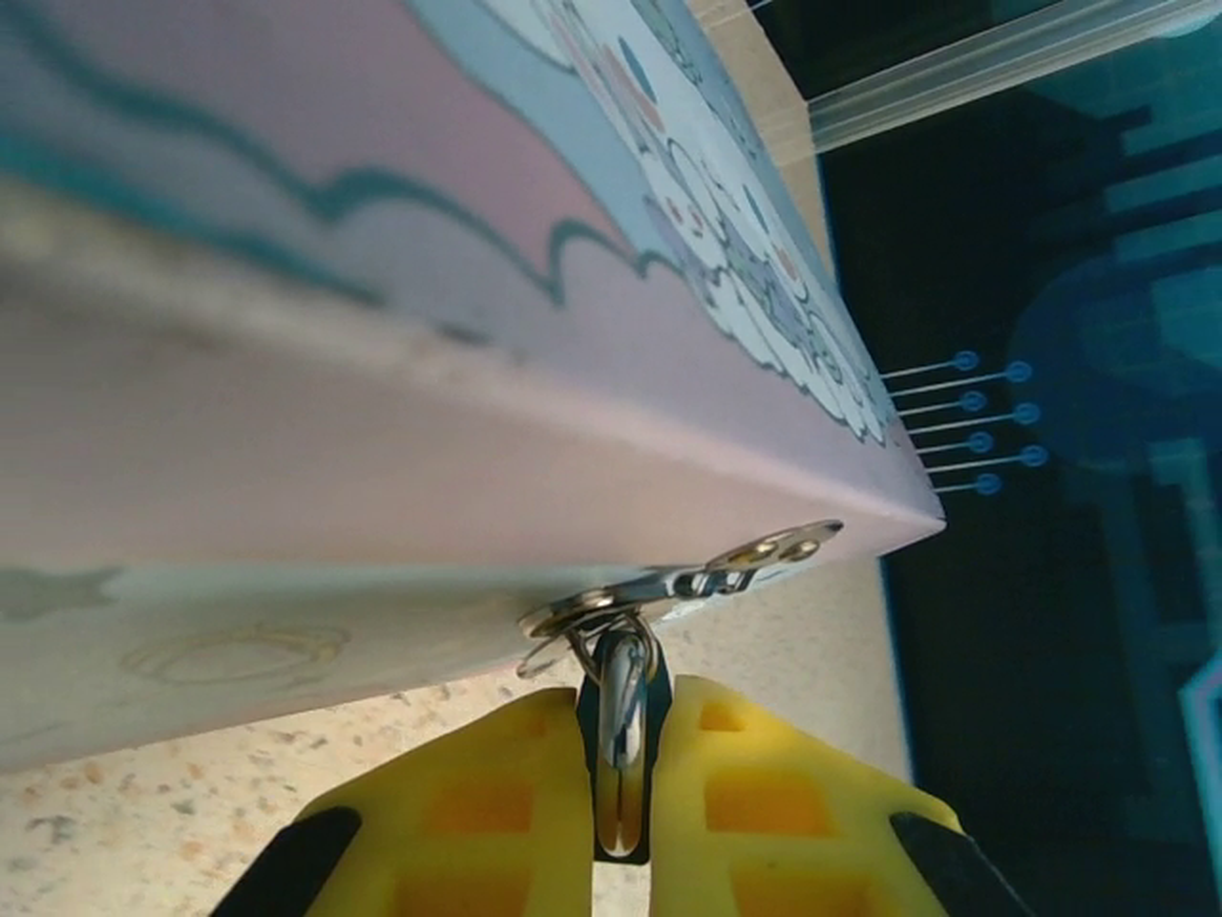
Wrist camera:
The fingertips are 7.3 centimetres off the work surface.
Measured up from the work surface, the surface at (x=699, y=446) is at 10.2 centimetres.
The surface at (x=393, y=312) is 10.0 centimetres above the work surface.
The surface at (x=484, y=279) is 9.9 centimetres above the work surface.
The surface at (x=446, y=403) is 9.9 centimetres above the work surface.
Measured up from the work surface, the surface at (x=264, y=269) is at 9.9 centimetres.
